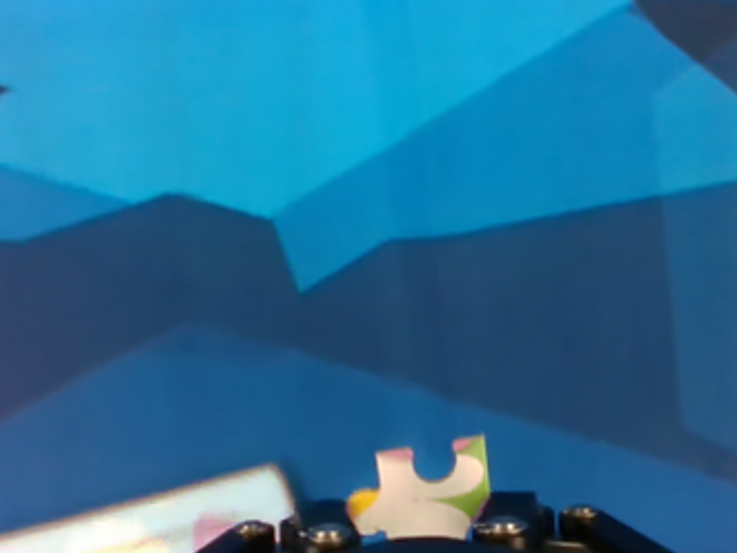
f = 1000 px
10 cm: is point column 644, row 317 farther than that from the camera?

yes

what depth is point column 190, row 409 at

approx. 31.8 cm

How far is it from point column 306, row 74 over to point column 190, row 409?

approx. 11.0 cm

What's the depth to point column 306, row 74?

approx. 29.2 cm

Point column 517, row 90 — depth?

approx. 28.8 cm

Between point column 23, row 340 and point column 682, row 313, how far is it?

approx. 20.2 cm

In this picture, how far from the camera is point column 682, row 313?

approx. 29.8 cm

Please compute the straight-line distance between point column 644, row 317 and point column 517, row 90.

approx. 7.8 cm

